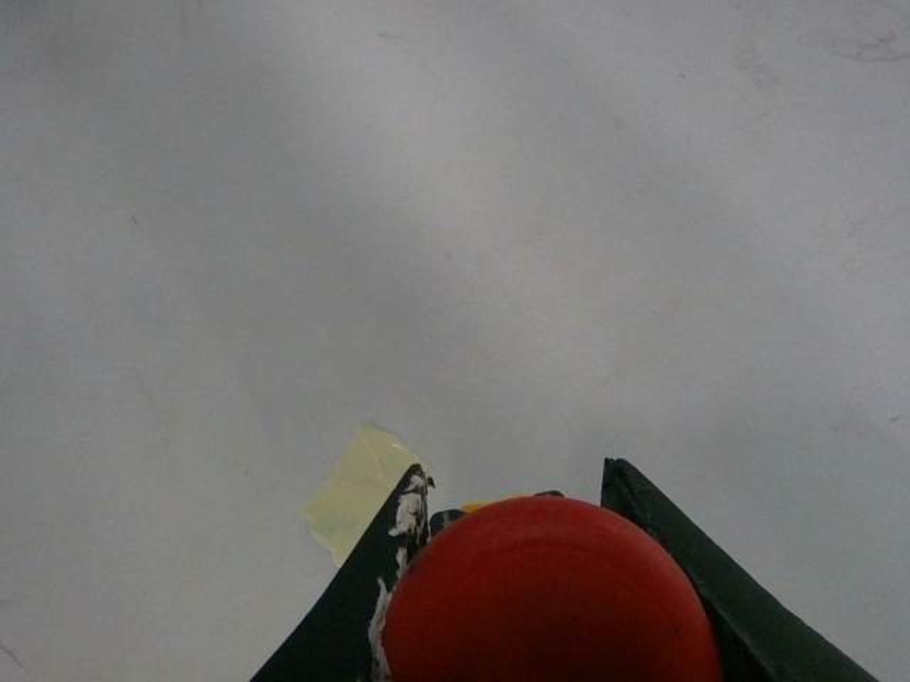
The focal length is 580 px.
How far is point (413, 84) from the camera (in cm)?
17.3
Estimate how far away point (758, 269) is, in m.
0.147
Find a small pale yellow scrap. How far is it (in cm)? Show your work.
Location: (374, 462)
Edge pixels: (314, 536), (400, 439)
Size in the image = √((400 − 314)² + (536 − 439)²) = 130 px
True size ≈ 2.9 cm
Depth = focal length × true size / size in the image = 580 × 2.9 / 130 = 12.9 cm
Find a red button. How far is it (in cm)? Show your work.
Location: (538, 588)
Edge pixels: (397, 589), (693, 589)
Size in the image = 693 − 397 = 296 px
True size ≈ 3.4 cm
Depth = focal length × true size / size in the image = 580 × 3.4 / 296 = 6.7 cm
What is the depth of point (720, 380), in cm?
13.8
